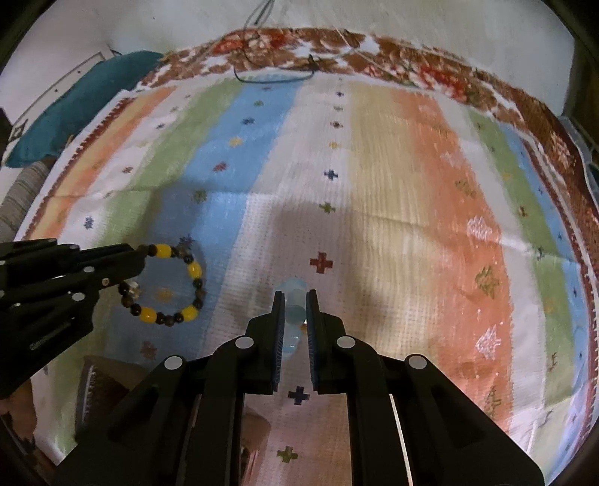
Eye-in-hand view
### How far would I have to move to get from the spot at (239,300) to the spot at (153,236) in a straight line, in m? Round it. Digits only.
0.13

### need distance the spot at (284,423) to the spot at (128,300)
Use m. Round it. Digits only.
0.15

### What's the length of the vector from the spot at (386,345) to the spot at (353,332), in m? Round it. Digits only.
0.03

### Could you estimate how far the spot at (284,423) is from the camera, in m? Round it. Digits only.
0.14

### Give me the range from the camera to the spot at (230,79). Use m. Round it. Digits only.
0.44

